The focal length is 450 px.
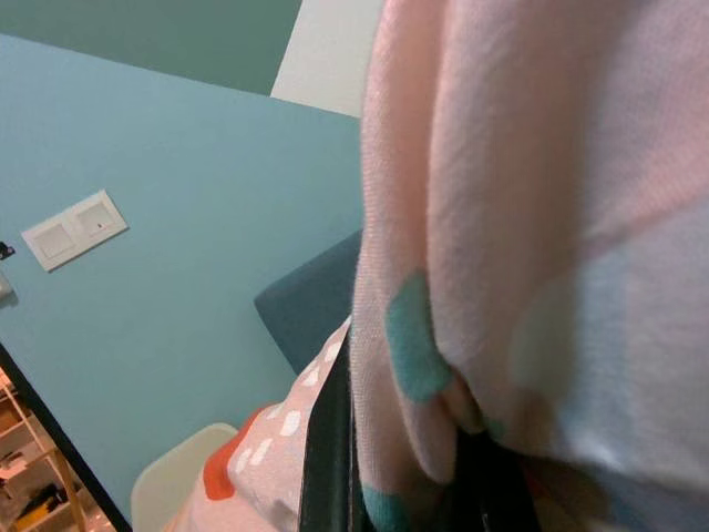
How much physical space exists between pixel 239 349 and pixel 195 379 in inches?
3.87

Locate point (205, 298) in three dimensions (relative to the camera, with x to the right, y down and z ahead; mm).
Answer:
(-289, 73, 865)

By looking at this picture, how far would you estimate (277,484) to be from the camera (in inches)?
4.21

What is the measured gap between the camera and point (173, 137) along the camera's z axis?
0.871 meters

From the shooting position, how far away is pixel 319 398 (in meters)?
0.075

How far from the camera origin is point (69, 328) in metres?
0.831

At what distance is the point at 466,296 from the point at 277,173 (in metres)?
0.876

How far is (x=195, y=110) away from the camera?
0.883 m

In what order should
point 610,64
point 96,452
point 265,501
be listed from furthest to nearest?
point 96,452 → point 265,501 → point 610,64

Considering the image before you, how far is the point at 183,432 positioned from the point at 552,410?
907 mm

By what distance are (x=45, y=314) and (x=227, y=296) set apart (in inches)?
12.97

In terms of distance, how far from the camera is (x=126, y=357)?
840 millimetres

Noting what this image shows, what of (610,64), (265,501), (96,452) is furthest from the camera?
(96,452)

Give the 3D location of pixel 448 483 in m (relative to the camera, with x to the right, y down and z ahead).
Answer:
(0.013, 0.032, 0.063)

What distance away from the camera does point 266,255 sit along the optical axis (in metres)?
0.889

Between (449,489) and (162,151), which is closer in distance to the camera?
(449,489)

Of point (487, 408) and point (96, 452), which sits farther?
point (96, 452)

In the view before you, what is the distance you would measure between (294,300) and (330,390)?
2.468 feet

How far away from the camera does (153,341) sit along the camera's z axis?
2.781ft

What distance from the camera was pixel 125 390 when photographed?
0.835 meters

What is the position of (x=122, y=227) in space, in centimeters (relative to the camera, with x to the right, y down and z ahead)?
(-44.1, -6.3, 84.6)

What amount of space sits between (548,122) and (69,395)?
3.218 ft

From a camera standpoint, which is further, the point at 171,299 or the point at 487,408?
the point at 171,299
